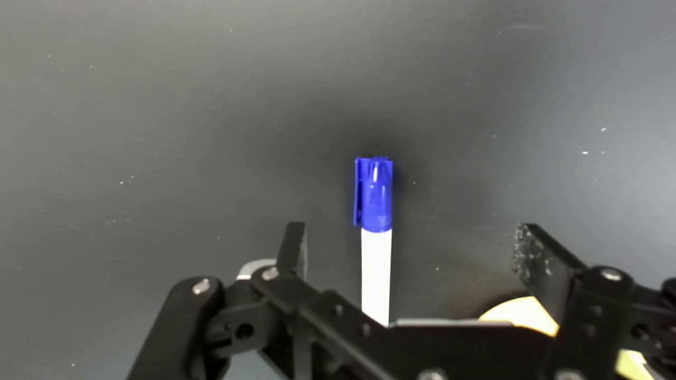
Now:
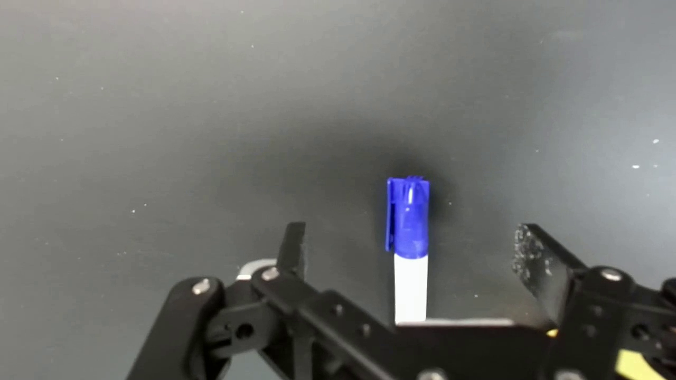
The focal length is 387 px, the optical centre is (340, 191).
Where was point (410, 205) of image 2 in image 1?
[374, 182]
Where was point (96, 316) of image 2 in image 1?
[88, 279]
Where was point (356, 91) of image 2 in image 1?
[327, 74]
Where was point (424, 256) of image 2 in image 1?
[388, 230]
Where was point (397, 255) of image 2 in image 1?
[364, 229]
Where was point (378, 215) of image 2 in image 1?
[348, 191]
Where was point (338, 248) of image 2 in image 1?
[311, 221]
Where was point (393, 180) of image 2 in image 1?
[360, 160]
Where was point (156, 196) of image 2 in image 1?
[142, 168]
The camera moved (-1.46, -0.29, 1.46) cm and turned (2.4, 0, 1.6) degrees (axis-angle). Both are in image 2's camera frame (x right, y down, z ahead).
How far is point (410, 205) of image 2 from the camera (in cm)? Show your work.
Same point in image 1: (374, 182)
Lens distortion: small
With the camera's turn undone = (374, 182) rotated by (-2.4, 0, -1.6) degrees = (374, 197)
Shift in x = 374 - 410 = -36 px
Pixels from centre = 374 - 340 = 34 px
Depth = (focal length * move right - pixels from centre * move ahead) / shift = (387 * (-1.46) - 34 * 1.46) / (-36) = (-565.02 - 49.64) / (-36) = -614.66 / (-36) = 17.1 cm
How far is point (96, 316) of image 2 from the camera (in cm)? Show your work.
Same point in image 1: (88, 279)
Lens distortion: small
With the camera's turn undone = (88, 279) rotated by (-2.4, 0, -1.6) degrees = (88, 303)
Shift in y = 303 - 316 = -13 px
Pixels from centre = 303 - 191 = 112 px
Depth = (focal length * move down - pixels from centre * move ahead) / shift = (387 * (-0.29) - 112 * 1.46) / (-13) = (-112.23 - 163.52) / (-13) = -275.75 / (-13) = 21.2 cm
